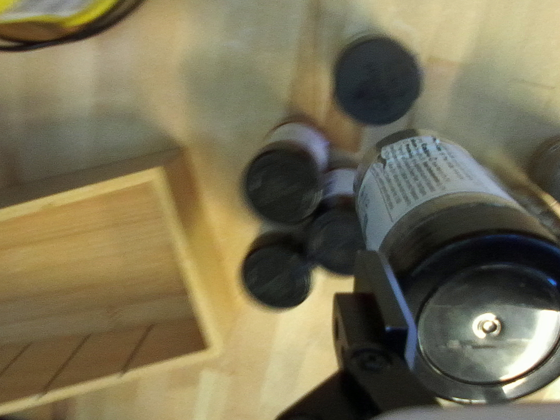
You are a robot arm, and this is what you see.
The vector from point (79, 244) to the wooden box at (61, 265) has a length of one inch.
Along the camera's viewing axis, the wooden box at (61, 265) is eighteen inches out.
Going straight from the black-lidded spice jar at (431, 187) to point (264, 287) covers six inches.
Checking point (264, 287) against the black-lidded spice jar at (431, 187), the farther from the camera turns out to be point (264, 287).
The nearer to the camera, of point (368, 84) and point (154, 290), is point (368, 84).
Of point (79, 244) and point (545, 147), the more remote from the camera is point (79, 244).
